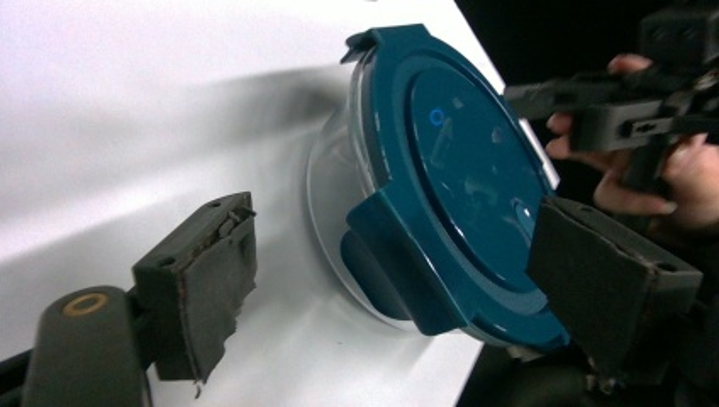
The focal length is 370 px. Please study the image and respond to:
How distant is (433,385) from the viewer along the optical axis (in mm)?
186

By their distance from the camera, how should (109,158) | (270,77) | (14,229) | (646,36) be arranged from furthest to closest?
1. (646,36)
2. (270,77)
3. (109,158)
4. (14,229)

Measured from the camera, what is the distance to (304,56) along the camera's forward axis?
0.217 metres

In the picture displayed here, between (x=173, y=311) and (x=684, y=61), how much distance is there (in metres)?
0.316

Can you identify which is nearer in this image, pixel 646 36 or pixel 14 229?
pixel 14 229

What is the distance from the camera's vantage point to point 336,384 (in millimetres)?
150

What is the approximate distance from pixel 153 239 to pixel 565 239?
0.407 feet

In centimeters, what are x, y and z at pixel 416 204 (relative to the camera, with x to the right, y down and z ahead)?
(1.8, 0.0, 11.6)

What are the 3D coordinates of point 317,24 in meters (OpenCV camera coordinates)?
(-0.027, -0.117, 0.239)

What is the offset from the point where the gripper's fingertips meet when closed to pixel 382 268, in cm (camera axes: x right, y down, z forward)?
(-0.2, 1.3, 0.4)

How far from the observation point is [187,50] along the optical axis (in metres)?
0.164

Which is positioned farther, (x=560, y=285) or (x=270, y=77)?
(x=270, y=77)

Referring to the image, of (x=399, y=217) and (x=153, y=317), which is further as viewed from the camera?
(x=399, y=217)

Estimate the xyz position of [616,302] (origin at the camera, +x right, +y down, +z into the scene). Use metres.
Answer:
(0.046, 0.018, 0.066)

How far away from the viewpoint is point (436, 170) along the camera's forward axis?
0.435ft

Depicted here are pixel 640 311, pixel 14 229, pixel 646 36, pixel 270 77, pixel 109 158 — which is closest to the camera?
pixel 640 311

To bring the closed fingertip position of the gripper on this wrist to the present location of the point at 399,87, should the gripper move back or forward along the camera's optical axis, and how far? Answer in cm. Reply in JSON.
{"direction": "forward", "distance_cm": 2.9}

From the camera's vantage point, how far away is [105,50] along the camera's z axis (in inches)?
5.46

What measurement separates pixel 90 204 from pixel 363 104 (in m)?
0.094

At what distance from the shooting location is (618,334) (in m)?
0.066

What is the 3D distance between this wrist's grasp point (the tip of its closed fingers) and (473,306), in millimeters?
36

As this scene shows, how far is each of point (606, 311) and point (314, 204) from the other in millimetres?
127

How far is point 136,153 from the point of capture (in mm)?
132

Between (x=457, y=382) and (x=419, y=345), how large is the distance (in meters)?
0.032

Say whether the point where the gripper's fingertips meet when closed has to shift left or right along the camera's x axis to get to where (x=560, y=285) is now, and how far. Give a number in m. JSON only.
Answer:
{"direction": "right", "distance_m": 0.034}

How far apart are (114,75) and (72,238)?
65 millimetres

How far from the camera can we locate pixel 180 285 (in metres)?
0.064
